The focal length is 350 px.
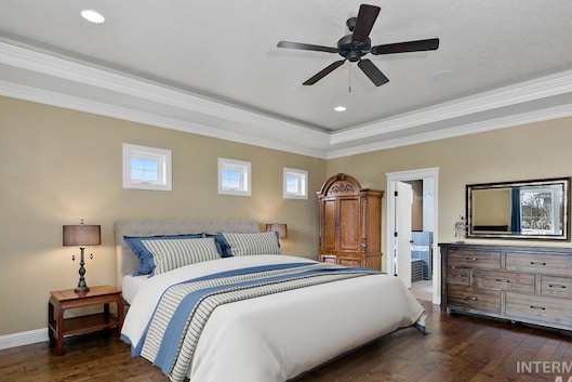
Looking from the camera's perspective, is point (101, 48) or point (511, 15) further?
point (101, 48)

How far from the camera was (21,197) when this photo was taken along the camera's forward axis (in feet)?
12.2

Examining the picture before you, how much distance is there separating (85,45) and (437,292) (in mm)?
5440

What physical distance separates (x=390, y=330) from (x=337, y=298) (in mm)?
939

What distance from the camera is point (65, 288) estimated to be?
395cm

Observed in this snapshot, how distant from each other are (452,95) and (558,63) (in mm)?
1158

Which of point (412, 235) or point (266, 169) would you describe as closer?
point (266, 169)

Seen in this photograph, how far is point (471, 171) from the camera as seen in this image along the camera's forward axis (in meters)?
4.92

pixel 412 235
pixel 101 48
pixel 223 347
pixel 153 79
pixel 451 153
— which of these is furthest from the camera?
pixel 412 235

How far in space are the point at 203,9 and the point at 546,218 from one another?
4548mm

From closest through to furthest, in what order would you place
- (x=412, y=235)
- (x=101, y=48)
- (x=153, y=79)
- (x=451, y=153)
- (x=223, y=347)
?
1. (x=223, y=347)
2. (x=101, y=48)
3. (x=153, y=79)
4. (x=451, y=153)
5. (x=412, y=235)

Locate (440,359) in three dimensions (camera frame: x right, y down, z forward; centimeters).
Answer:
(143, 156, 309)

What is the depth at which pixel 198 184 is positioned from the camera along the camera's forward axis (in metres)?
5.12

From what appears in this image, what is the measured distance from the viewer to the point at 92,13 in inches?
110

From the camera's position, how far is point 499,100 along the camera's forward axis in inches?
164

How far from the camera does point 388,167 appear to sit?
19.7 feet

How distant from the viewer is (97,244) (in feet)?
12.3

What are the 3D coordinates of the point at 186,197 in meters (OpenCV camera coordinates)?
(-1.40, 0.09, 4.98)

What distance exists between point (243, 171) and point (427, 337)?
3.59 meters

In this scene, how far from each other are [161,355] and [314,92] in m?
3.28

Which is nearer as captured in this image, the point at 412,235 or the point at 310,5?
the point at 310,5

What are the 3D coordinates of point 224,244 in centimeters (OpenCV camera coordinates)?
(-80, 70, 457)

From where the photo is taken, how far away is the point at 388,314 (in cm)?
340
